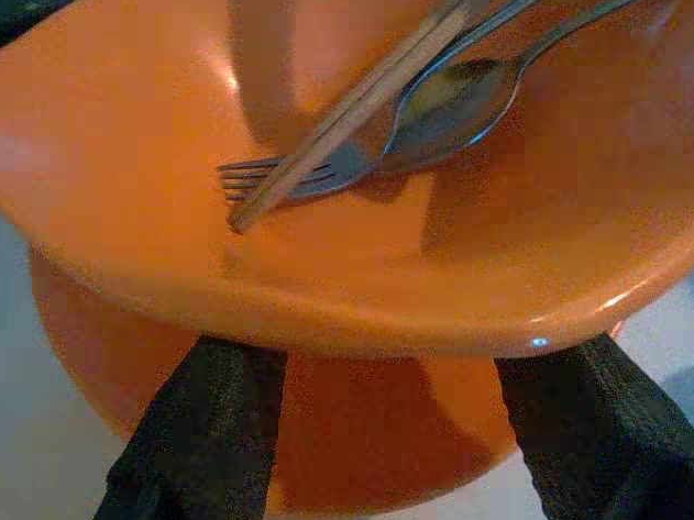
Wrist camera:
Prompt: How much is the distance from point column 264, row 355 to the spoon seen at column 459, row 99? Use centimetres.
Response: 8.8

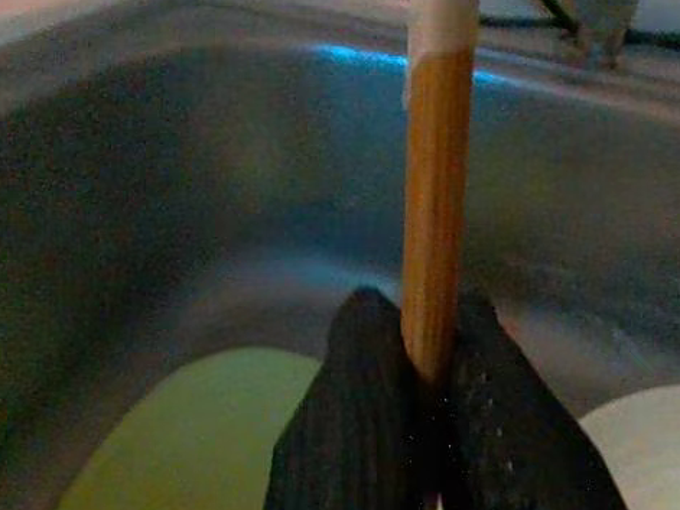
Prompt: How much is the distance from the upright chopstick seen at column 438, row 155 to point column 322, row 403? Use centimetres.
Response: 3.4

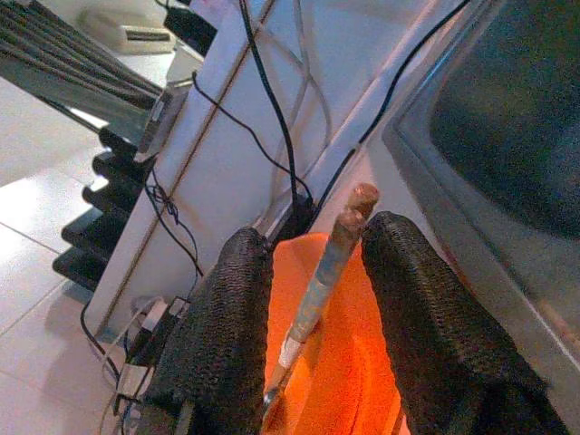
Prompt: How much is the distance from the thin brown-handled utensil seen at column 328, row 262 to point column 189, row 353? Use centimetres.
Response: 5.0

